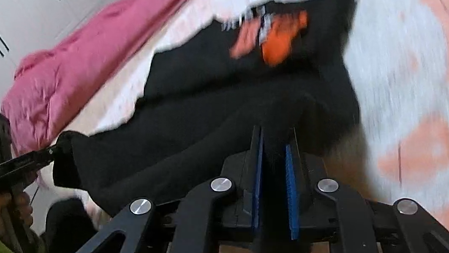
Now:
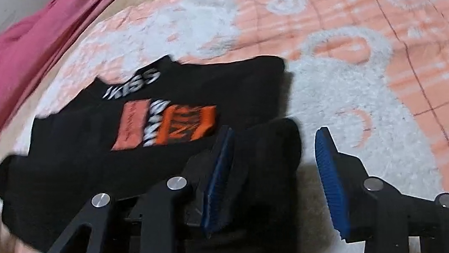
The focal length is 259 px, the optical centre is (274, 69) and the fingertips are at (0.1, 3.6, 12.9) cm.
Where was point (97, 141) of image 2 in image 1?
[214, 58]
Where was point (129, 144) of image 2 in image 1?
[246, 50]
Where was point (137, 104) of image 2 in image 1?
[251, 24]
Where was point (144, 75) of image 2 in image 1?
[254, 10]
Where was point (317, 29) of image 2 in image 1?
out of view
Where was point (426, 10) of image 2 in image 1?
out of view
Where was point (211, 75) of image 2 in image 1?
[303, 4]
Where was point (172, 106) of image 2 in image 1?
[278, 16]
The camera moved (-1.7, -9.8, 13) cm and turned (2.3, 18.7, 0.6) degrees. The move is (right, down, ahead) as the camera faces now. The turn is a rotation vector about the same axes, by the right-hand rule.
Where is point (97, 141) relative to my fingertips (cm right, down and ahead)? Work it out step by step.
In image 1: (214, 58)
Lens distortion: too large to triangulate
Depth by eye ≈ 23.4 cm
Right of the camera ≈ -20.0 cm
Down from the camera ≈ 8.1 cm
From the fingertips = (right, down, depth) - fingertips = (-20.0, 8.1, 23.4) - (0.1, 3.6, 12.9) = (-20.1, 4.5, 10.5) cm
Between the fingers? no
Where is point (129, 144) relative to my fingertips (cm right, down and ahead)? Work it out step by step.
In image 1: (246, 50)
Lens distortion: too large to triangulate
Depth by eye ≈ 22.4 cm
Right of the camera ≈ -14.6 cm
Down from the camera ≈ 7.5 cm
From the fingertips = (right, down, depth) - fingertips = (-14.6, 7.5, 22.4) - (0.1, 3.6, 12.9) = (-14.7, 3.9, 9.5) cm
Between the fingers? no
